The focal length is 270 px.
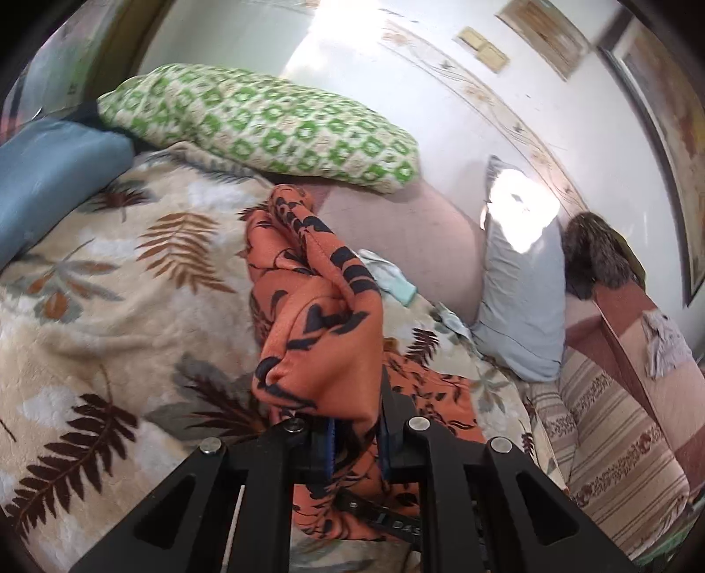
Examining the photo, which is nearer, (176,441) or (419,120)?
(176,441)

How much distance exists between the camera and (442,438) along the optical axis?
6.9 centimetres

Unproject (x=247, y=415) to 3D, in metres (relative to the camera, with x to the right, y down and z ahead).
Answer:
(-0.098, 0.105, 0.224)

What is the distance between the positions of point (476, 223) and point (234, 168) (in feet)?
2.402

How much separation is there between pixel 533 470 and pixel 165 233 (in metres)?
0.406

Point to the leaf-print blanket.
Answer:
(110,309)

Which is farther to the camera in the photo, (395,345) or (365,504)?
(395,345)

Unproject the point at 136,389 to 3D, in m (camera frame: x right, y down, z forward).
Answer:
(-0.185, 0.074, 0.168)

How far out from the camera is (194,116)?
1.041ft

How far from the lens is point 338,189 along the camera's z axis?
508 mm

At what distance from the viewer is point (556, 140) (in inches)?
22.99

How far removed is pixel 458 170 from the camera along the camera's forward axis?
72.1 centimetres

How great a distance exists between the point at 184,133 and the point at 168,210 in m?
0.175

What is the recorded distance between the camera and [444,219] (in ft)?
1.925

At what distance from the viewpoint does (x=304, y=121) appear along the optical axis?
387mm

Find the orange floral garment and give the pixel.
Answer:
(322, 318)

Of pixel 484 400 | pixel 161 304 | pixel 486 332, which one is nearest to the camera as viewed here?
pixel 161 304

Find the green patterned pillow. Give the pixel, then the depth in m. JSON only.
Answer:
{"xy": [265, 128], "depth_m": 0.367}

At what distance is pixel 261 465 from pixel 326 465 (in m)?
0.019

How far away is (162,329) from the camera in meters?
0.219
